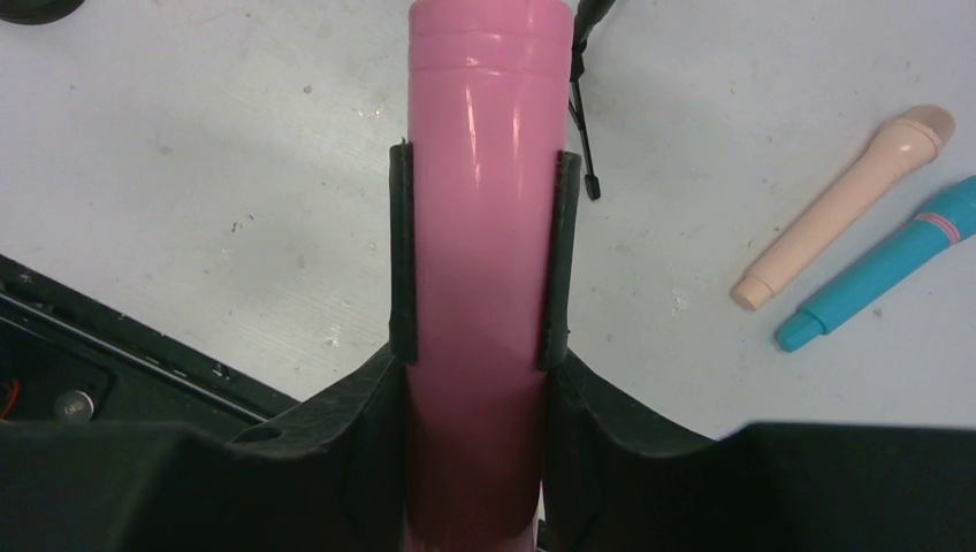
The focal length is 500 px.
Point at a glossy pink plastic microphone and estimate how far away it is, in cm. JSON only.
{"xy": [489, 45], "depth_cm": 9.3}
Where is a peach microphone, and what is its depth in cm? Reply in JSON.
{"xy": [909, 140], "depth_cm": 42.2}
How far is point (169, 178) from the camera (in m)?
0.41
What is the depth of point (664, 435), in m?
0.07
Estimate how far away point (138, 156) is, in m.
0.41
